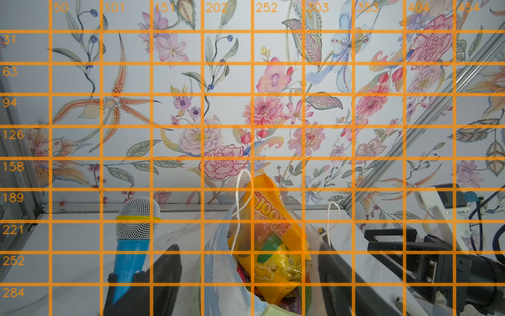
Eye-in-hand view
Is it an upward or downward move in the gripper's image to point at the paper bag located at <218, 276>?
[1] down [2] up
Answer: 1
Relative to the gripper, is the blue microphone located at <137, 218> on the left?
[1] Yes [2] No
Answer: 1
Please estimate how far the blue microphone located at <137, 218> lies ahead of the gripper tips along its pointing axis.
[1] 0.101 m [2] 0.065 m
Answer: 1
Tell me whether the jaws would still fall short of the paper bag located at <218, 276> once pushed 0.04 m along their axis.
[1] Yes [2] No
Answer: 1
